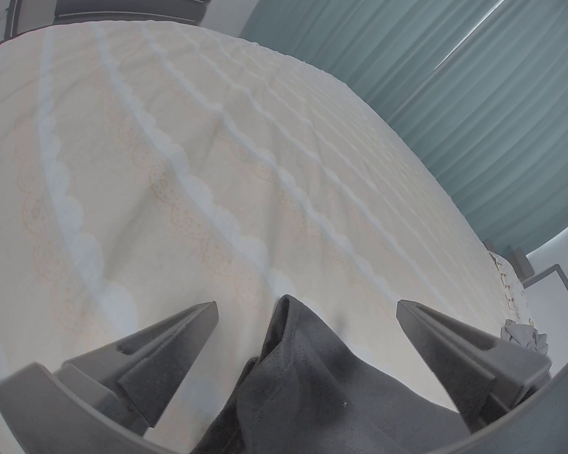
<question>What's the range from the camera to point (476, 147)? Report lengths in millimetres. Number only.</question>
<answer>914</answer>
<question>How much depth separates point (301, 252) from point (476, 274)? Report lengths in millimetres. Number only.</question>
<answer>248</answer>
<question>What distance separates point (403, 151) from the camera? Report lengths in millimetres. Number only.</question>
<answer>657</answer>
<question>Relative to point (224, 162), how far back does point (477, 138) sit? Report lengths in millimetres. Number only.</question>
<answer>732</answer>
